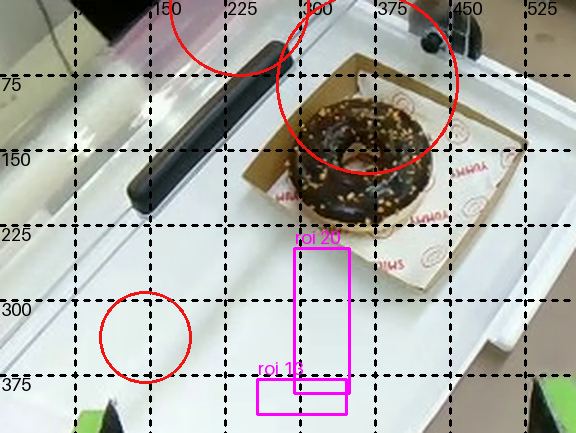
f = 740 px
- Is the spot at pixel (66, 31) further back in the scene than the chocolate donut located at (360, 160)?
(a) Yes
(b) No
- a
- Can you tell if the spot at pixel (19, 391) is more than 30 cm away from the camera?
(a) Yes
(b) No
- a
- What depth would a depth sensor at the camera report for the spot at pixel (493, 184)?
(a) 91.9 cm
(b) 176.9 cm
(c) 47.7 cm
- c
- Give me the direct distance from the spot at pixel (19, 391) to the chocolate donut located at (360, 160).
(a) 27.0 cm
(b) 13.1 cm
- a
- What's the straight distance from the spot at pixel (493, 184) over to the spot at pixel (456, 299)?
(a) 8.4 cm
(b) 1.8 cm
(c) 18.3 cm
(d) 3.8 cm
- a
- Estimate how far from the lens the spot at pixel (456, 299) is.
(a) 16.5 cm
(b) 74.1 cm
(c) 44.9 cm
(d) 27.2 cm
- c
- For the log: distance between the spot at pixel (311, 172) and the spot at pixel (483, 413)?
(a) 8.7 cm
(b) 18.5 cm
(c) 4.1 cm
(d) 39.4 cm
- b
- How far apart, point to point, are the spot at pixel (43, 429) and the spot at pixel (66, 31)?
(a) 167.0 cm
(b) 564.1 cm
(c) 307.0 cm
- a
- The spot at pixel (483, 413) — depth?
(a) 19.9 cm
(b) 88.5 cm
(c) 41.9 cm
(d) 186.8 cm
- c
